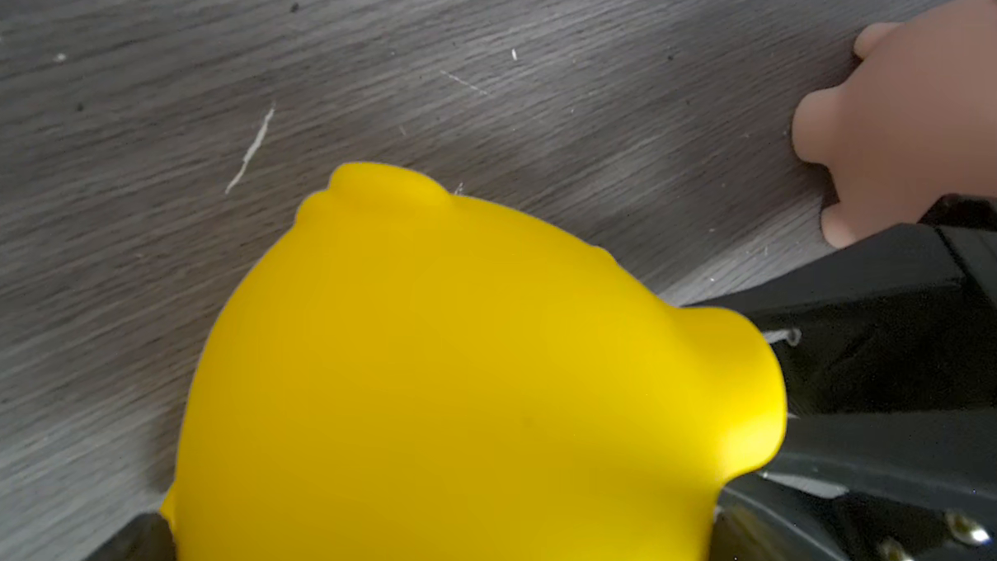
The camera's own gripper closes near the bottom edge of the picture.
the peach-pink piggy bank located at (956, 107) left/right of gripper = right
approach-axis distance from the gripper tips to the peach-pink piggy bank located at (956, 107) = 113 millimeters
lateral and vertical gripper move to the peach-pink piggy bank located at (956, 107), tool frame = right by 170 millimeters, then up by 41 millimeters
